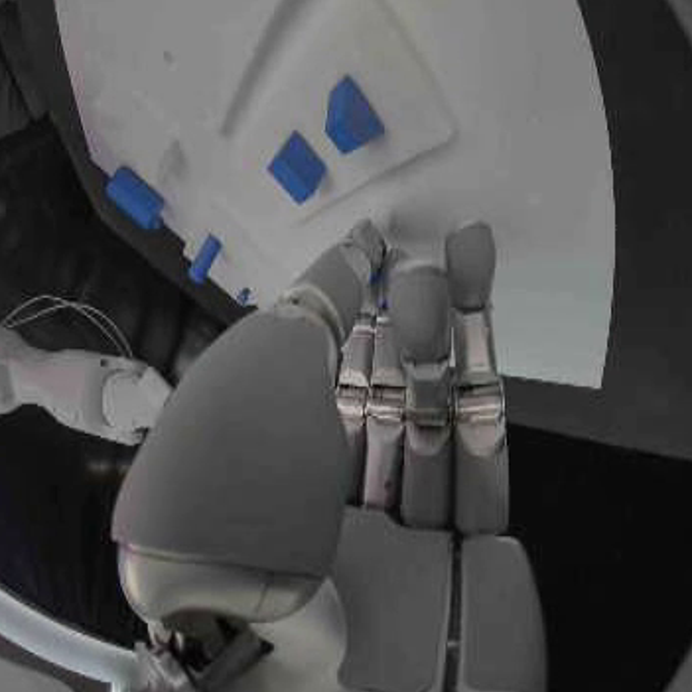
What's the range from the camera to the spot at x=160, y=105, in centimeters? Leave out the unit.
11
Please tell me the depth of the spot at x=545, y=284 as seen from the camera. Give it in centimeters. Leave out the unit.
11
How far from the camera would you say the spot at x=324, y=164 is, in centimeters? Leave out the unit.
11
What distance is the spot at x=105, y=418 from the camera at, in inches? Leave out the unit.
11
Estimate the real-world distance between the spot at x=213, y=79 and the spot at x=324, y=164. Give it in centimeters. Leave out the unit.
6
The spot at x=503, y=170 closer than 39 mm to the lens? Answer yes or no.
no
